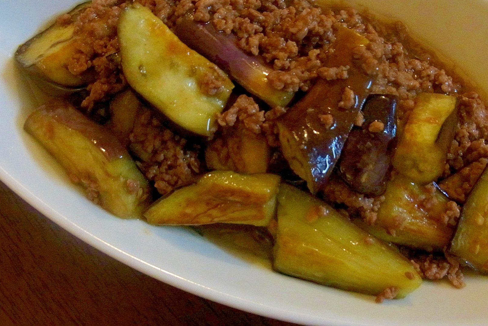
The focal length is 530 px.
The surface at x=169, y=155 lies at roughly 213 mm from the camera.
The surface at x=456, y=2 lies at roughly 221 mm from the camera.
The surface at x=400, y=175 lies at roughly 208 mm from the camera.
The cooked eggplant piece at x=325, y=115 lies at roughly 190 mm from the camera.
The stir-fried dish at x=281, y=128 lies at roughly 194 mm from the camera.
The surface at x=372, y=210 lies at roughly 205 mm from the camera.
